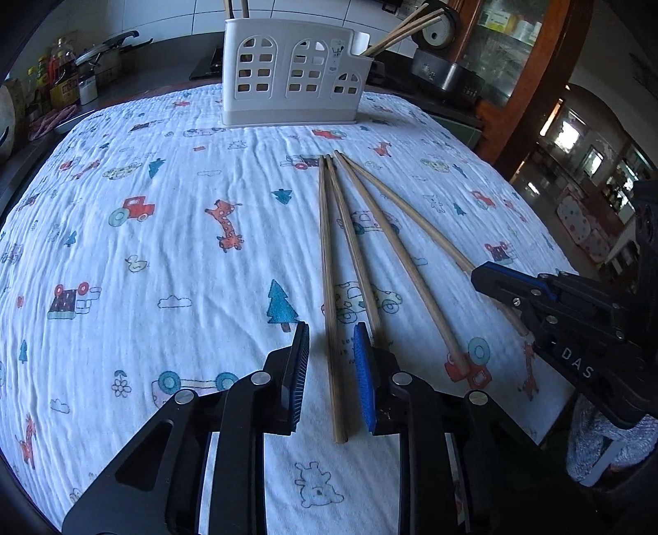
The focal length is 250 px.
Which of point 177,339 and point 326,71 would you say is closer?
point 177,339

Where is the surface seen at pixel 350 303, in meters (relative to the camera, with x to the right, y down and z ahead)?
(0.011, 0.023, 0.152)

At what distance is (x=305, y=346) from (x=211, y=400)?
48mm

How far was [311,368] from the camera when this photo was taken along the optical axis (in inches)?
4.90

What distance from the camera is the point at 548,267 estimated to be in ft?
0.779

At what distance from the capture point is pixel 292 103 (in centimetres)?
26.8

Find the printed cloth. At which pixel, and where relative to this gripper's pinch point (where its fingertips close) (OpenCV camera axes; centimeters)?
(144, 255), offset (-12.7, -4.2, 0.8)

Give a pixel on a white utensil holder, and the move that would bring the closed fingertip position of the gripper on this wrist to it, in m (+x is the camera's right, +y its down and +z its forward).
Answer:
(294, 74), offset (-0.044, -0.261, 0.105)

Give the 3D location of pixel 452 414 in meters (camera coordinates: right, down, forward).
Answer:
(0.039, 0.048, 0.065)

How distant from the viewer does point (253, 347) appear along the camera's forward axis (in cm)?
12.5

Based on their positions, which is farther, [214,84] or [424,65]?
[424,65]

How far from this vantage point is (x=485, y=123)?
852 millimetres

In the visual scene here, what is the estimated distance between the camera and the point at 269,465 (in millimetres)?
89

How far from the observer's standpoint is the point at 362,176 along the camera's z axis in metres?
0.239

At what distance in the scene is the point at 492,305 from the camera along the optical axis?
0.176 meters

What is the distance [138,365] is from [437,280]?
204 millimetres

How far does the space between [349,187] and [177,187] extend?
0.155m

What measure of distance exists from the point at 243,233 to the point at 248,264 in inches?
1.05

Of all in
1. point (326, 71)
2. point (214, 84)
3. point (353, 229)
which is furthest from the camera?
point (214, 84)
